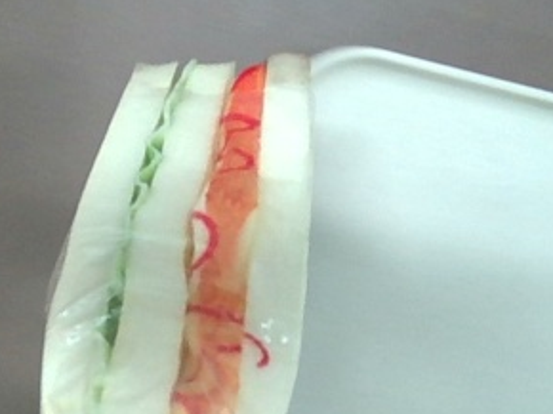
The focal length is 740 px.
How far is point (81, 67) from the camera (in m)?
0.278
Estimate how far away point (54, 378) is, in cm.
13.7
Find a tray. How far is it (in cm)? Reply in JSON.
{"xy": [550, 386], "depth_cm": 29.2}
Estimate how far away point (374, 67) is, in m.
0.269
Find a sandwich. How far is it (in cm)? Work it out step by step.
Location: (180, 338)
Edge pixels: (42, 374), (289, 402)
Size in the image = √((289 - 42)² + (402 - 374)²) = 249 px
Actual size ≈ 4.6 cm
Distance = focal length · actual size / size in the image = 740 · 4.6 / 249 = 13.7 cm
